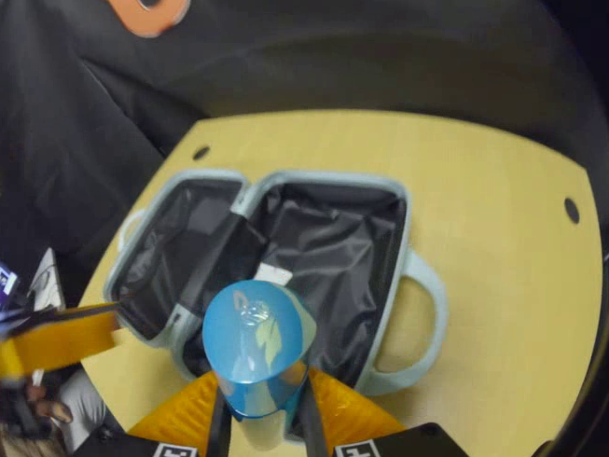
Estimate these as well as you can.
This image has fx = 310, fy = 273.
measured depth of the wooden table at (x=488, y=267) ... 304 mm
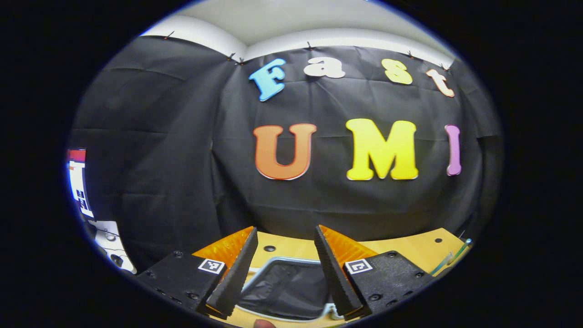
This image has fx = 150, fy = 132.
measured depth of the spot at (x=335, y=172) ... 594 mm
